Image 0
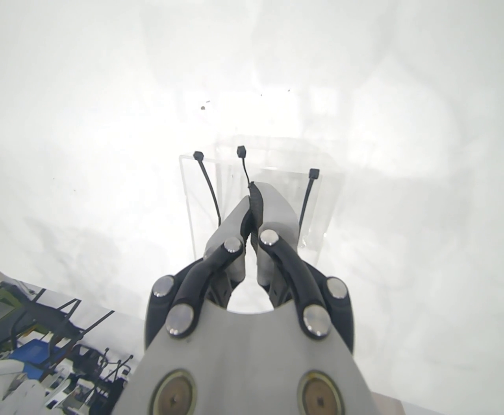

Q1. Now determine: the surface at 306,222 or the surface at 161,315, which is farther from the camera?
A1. the surface at 306,222

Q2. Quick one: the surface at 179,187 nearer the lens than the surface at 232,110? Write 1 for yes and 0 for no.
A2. 0

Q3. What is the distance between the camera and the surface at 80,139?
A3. 16.4cm

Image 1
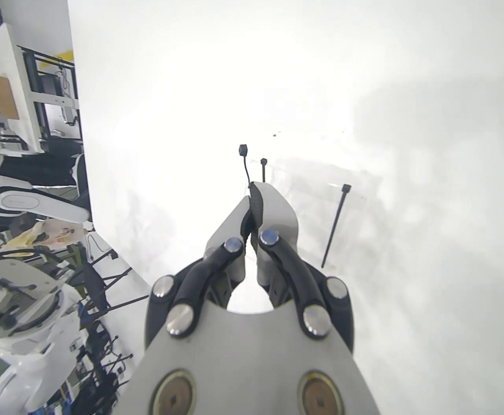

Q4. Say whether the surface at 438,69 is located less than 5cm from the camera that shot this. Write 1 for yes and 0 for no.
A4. 0

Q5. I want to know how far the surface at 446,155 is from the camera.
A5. 11.6cm

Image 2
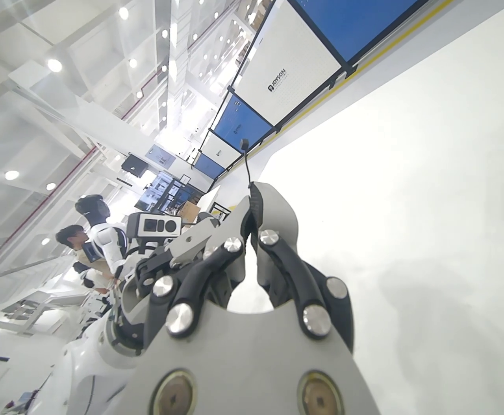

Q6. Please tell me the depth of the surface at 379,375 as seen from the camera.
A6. 14.8cm

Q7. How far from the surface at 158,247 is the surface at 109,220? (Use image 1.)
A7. 22.5cm

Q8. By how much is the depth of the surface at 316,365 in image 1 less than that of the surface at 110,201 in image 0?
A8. 15.1cm

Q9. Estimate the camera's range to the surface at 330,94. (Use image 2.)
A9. 229.8cm

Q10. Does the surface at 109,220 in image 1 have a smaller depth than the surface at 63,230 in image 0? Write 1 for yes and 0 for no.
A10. 0

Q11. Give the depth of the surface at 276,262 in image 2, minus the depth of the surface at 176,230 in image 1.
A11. -23.2cm

